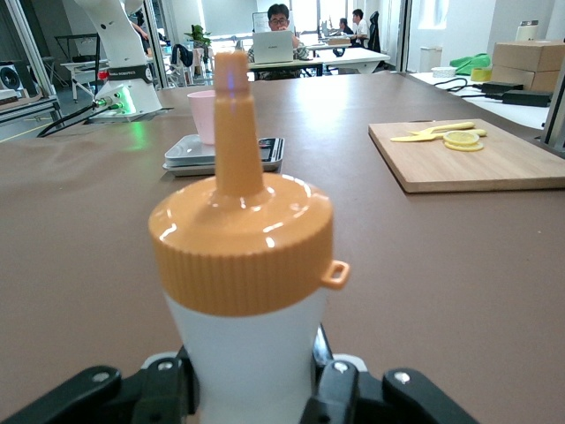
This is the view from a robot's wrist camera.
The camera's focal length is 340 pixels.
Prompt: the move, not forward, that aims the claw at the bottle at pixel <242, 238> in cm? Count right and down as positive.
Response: [-0.1, -6.2]

